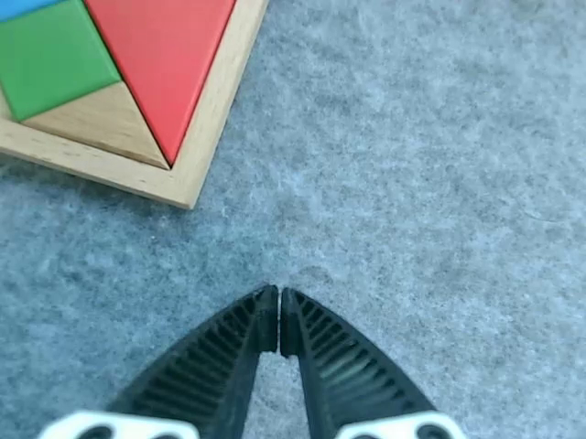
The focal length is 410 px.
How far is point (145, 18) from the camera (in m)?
0.14
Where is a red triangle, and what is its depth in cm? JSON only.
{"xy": [161, 41], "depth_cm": 14.1}
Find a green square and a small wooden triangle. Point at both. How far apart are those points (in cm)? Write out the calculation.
Green square: pixel (56, 59), depth ≈ 13.4 cm
Small wooden triangle: pixel (104, 119), depth ≈ 13.4 cm
Difference in the image plane ≈ 2.5 cm
Depth difference = 13.4 - 13.4 = 0.0 cm
Distance = √(difference in the image plane² + depth difference²) = √(2.5² + 0.0²) = 2.5 cm
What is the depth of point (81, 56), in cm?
13.6
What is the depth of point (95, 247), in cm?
13.5
